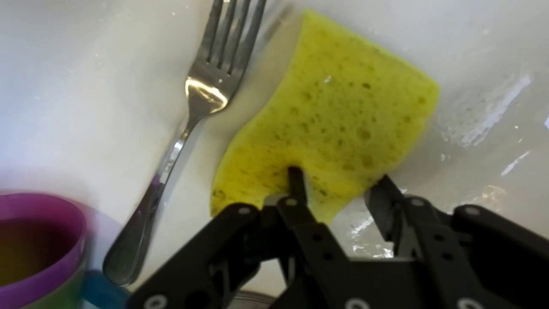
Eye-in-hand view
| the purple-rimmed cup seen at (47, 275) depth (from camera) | 15.8 centimeters |
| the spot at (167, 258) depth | 20.7 centimeters |
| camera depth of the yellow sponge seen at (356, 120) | 15.0 centimeters |
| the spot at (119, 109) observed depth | 18.0 centimeters |
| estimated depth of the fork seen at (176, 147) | 18.2 centimeters |
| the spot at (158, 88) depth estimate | 17.3 centimeters |
